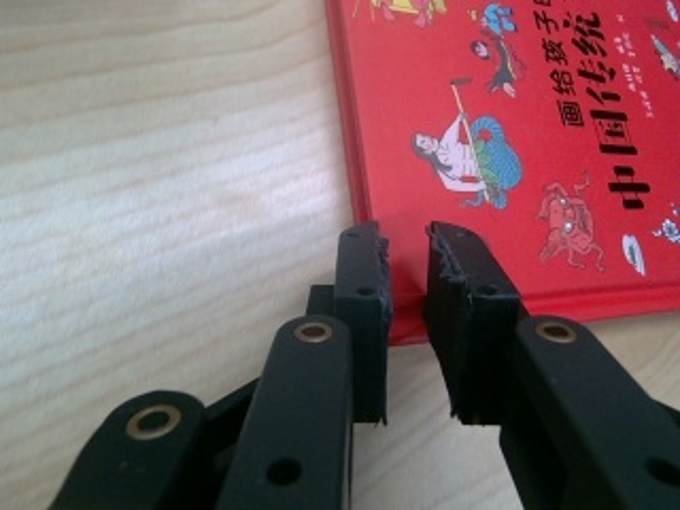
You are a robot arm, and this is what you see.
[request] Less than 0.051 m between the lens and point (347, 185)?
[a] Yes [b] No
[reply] b
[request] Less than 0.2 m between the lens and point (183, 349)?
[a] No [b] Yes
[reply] b
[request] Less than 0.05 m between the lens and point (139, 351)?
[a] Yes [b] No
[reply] b
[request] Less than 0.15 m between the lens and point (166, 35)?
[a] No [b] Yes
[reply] b
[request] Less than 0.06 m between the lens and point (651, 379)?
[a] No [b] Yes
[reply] a
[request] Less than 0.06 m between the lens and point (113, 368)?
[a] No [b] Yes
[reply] a
